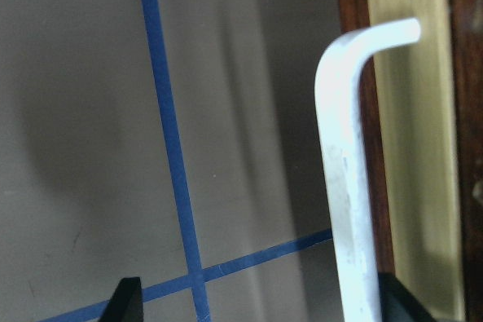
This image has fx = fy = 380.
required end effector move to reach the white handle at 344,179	0.028 meters right, 0.051 meters up, 0.028 meters back
